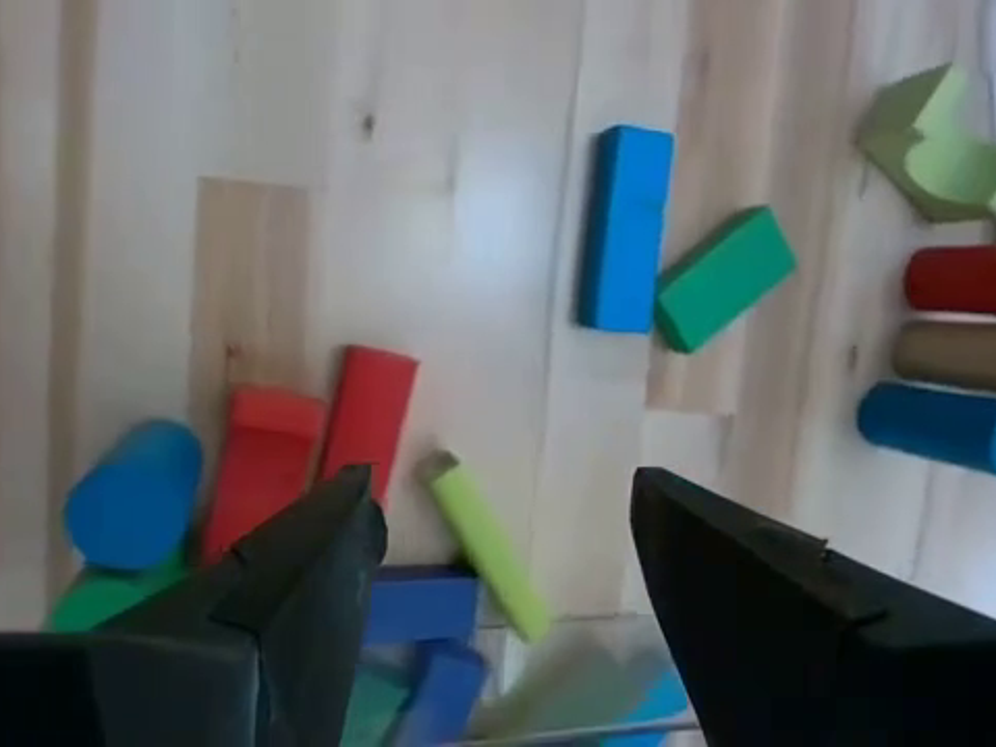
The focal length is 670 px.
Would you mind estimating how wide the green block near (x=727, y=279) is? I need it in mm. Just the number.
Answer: 32
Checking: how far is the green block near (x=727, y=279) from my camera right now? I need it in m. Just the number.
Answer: 0.261
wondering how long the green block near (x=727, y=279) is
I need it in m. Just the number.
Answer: 0.063
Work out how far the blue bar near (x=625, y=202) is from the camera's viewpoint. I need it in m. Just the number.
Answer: 0.246
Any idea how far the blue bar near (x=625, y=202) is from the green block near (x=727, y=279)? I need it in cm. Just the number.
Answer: 5.3
